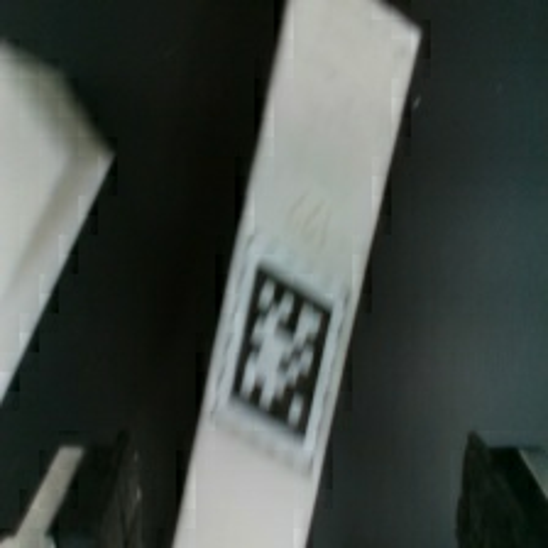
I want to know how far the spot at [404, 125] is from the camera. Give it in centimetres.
~12.3 centimetres.
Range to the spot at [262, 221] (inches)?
~3.7 inches.
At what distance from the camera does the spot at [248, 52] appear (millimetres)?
~117 millimetres.
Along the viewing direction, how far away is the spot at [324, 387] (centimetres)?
~9.6 centimetres.
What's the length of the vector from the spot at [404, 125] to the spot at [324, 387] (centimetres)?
~5.8 centimetres.
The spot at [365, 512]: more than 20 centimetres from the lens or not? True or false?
False.
